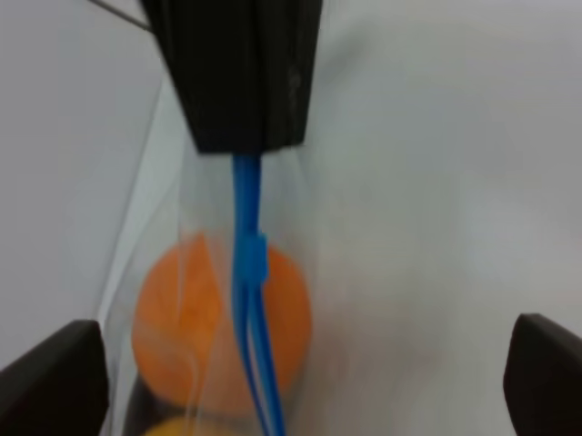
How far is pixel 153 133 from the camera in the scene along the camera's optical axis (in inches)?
23.75

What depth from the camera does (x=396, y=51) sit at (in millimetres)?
307

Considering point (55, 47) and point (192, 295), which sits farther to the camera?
point (55, 47)

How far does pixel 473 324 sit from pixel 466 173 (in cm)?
6.8

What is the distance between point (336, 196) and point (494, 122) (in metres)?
0.10

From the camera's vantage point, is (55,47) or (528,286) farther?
(55,47)

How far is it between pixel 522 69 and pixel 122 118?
49.7 centimetres

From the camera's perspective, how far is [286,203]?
35.7cm

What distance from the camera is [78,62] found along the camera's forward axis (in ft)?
2.03

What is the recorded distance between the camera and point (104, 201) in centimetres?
60.8

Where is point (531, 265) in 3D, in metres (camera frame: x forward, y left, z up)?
(0.219, -0.095, -0.020)

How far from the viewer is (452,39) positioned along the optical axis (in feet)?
0.91

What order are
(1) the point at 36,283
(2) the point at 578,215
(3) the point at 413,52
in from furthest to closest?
(1) the point at 36,283 → (3) the point at 413,52 → (2) the point at 578,215

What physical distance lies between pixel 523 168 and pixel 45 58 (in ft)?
1.74

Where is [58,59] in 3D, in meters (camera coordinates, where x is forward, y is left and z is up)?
(0.605, 0.251, 0.169)

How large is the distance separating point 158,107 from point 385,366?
43.6cm

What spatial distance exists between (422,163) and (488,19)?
73 mm

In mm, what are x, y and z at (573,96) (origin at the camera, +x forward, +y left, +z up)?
(223, -113, 47)

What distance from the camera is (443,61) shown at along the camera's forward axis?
0.917 ft

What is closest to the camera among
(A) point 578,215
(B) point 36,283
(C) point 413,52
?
(A) point 578,215

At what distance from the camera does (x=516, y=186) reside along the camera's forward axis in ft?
0.76

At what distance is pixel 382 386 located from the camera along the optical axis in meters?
0.26
